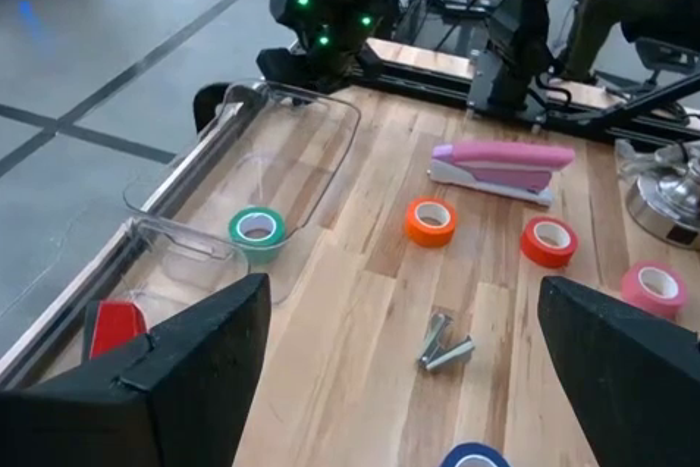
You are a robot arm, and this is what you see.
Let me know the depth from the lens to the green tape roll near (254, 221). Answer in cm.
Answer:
53.2 centimeters from the camera.
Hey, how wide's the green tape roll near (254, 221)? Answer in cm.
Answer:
It's about 5.7 centimeters across.
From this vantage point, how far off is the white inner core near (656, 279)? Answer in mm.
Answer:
534 millimeters.
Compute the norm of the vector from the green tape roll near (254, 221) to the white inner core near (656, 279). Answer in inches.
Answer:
approx 18.1 inches
